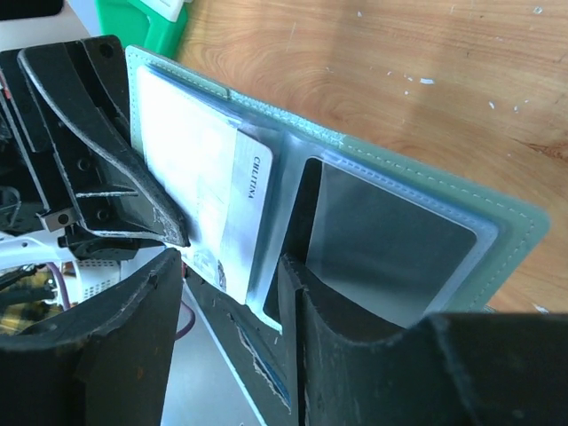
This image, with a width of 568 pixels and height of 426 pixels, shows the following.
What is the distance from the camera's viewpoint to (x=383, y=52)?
23.4 centimetres

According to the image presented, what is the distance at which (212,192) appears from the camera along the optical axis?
14.8 cm

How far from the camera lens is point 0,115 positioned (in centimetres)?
22.6

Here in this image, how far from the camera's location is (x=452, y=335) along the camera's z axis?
0.035 m

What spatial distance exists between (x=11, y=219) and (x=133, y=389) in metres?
0.295

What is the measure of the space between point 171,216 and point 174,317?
5.6cm

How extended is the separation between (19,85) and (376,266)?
0.187 m

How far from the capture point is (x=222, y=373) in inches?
17.80

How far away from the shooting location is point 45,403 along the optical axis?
5.1 cm

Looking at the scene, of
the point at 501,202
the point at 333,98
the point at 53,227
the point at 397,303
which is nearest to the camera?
the point at 501,202

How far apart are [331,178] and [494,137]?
0.114m

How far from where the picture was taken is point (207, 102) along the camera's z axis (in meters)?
0.131

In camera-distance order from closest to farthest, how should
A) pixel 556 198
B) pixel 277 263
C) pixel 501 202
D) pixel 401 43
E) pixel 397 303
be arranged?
pixel 501 202 < pixel 397 303 < pixel 277 263 < pixel 556 198 < pixel 401 43

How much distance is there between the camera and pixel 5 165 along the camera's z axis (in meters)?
0.250

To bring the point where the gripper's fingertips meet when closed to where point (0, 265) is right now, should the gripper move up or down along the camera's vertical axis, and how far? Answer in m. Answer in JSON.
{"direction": "down", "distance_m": 0.042}

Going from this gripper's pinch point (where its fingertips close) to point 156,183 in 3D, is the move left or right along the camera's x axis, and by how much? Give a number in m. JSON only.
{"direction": "left", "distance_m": 0.038}

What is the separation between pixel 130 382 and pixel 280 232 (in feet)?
0.245

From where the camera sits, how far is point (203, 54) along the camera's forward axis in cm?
43.0

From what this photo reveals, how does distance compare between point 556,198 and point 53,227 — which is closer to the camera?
point 556,198

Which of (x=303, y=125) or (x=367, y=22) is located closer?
(x=303, y=125)

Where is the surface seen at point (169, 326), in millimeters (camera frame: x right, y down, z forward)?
(-36, 36, 117)

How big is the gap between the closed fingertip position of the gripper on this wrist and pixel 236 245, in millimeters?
7

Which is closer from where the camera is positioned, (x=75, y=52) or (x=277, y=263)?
(x=277, y=263)

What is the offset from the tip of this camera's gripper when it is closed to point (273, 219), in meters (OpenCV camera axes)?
(0.018, -0.015, -0.010)

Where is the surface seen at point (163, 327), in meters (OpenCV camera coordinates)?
(-0.035, 0.033, 0.108)

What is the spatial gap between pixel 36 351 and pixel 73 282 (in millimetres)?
907

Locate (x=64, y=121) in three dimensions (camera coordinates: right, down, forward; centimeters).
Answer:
(-10.7, -4.5, 17.4)
